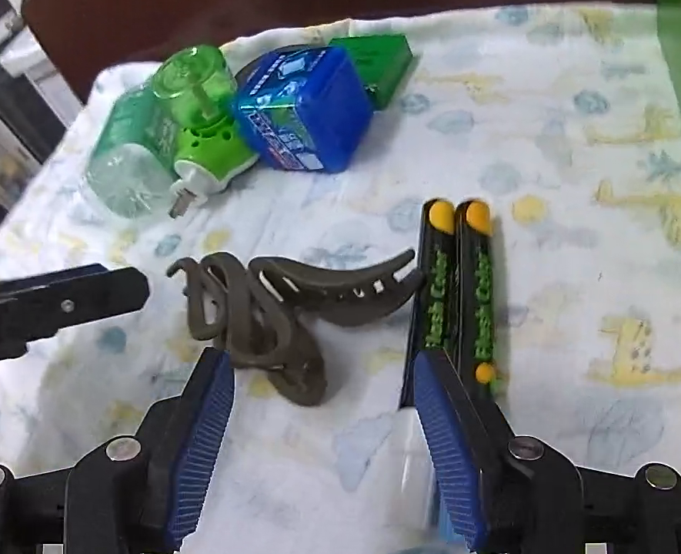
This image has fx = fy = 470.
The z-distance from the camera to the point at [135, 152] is 26 centimeters.
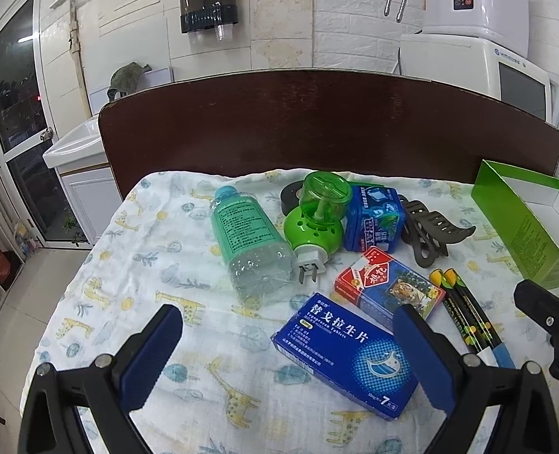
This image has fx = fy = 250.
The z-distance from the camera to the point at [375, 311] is 19 centimeters.
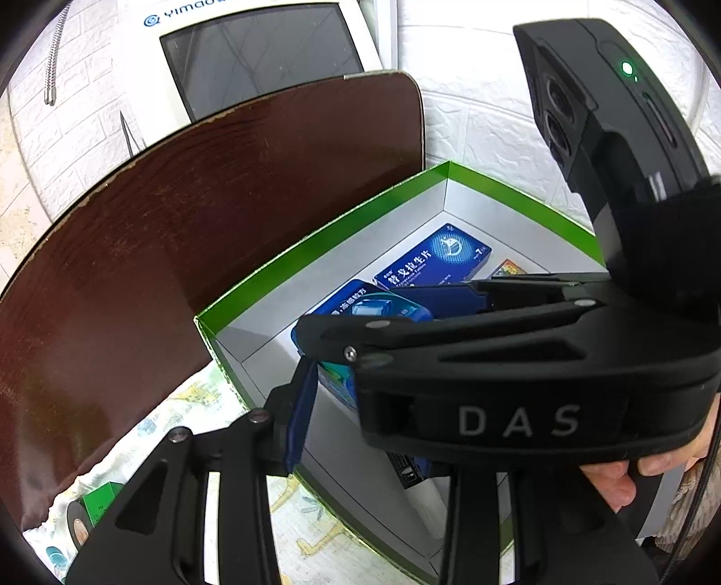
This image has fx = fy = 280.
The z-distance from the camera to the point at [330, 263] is 22 centimeters.
